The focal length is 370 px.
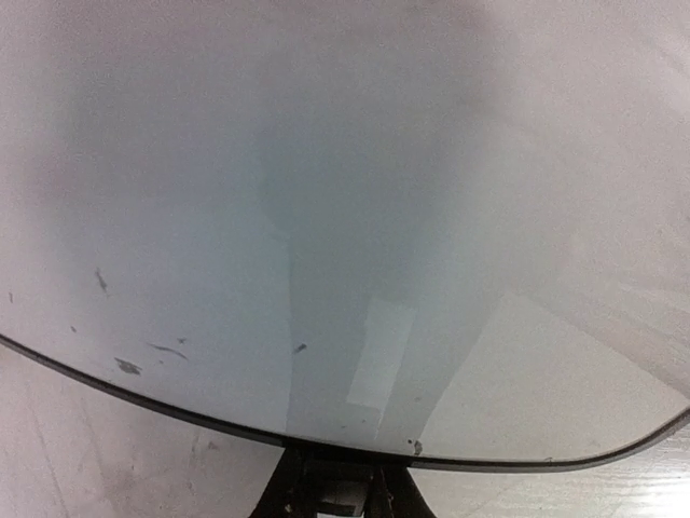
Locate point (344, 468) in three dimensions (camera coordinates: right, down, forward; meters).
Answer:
(0.002, 0.054, 0.085)

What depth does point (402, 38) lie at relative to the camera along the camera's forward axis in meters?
0.12

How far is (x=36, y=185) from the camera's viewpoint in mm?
120

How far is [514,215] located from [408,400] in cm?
6.8

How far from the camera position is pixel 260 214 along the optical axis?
11.3 cm

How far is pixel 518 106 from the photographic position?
0.393 ft

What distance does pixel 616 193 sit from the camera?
0.369 feet

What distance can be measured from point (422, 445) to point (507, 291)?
5.3 cm

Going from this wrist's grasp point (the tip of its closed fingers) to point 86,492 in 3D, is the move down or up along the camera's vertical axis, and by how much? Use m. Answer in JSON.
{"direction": "down", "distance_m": 0.032}

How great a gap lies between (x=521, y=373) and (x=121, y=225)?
142mm

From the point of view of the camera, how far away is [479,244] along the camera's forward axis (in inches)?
4.33

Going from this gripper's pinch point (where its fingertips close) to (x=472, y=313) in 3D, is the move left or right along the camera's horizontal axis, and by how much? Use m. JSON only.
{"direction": "right", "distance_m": 0.038}

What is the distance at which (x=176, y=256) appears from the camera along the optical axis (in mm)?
111

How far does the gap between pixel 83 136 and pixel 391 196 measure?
12.6 centimetres

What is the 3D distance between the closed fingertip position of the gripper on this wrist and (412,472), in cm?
2.4

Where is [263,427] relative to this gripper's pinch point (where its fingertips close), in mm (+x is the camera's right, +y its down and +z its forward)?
(-24, -1, 8)

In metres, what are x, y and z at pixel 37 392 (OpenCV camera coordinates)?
(-0.113, 0.049, 0.102)

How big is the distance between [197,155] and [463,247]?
3.65 inches

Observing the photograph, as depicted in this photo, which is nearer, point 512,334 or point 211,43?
point 512,334

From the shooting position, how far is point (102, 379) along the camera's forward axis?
0.342 ft

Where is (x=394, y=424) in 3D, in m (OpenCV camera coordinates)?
(0.016, 0.047, 0.100)

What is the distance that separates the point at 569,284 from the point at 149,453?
149 mm

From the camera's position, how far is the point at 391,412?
0.330 feet

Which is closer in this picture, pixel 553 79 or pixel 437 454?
pixel 437 454
